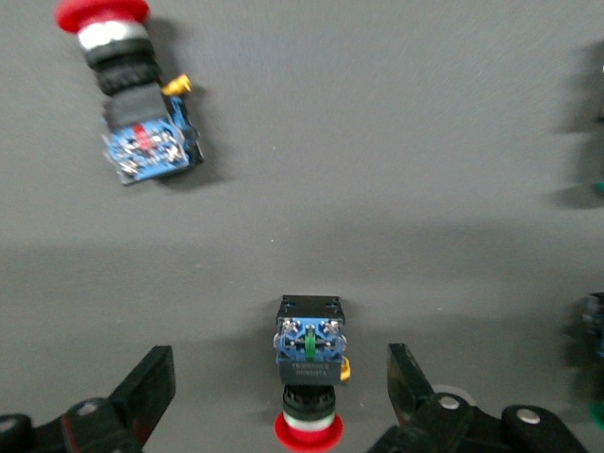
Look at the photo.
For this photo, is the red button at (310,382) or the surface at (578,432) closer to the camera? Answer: red button at (310,382)
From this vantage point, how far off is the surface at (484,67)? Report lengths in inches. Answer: 7.1
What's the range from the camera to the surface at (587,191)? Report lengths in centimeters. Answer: 19.2
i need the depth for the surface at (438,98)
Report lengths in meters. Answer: 0.183
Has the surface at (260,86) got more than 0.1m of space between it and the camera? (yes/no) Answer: Yes.
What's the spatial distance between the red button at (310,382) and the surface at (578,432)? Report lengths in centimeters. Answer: 17.6
